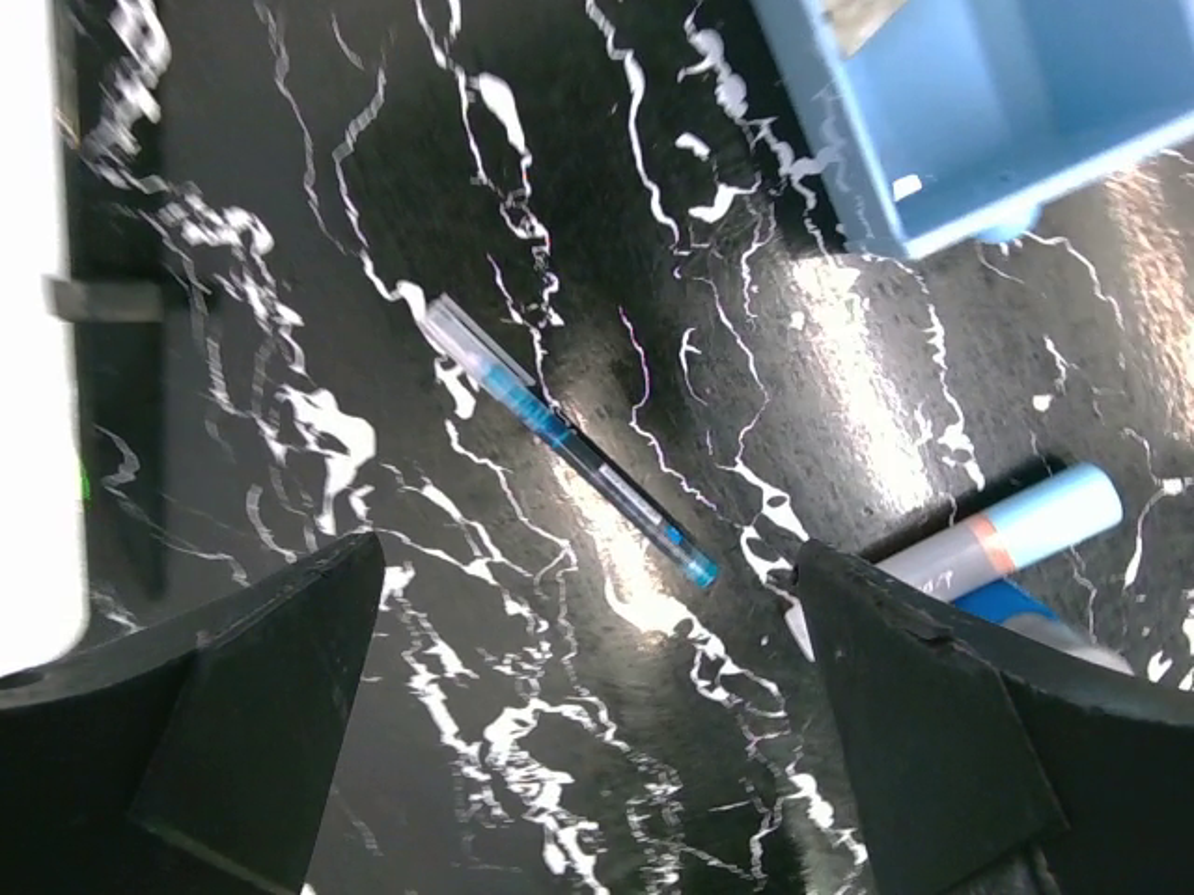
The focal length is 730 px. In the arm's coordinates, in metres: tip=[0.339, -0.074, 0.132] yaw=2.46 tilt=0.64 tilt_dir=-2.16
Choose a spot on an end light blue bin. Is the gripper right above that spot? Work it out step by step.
End light blue bin: pixel (1004, 103)
Where the gripper would land: (617, 431)
Gap right in the picture ≈ 0.120 m
Gap up in the picture ≈ 0.109 m
Picture right, in the arm's axes = (cos(yaw), sin(yaw)) = (cos(2.46), sin(2.46)) = (-0.777, 0.630)
Picture up, in the arm's axes = (-sin(yaw), cos(yaw)) = (-0.630, -0.777)
Move = gap right × picture right + gap up × picture up = 0.120 × (-0.777, 0.630) + 0.109 × (-0.630, -0.777) = (-0.162, -0.009) m
Goal = tip + move = (0.339, -0.074) + (-0.162, -0.009) = (0.177, -0.083) m
Distance to move = √((-0.162)² + (-0.009)²) = 0.162 m
Lined up (within 0.02 m)? 0.162 ≥ 0.02, so no
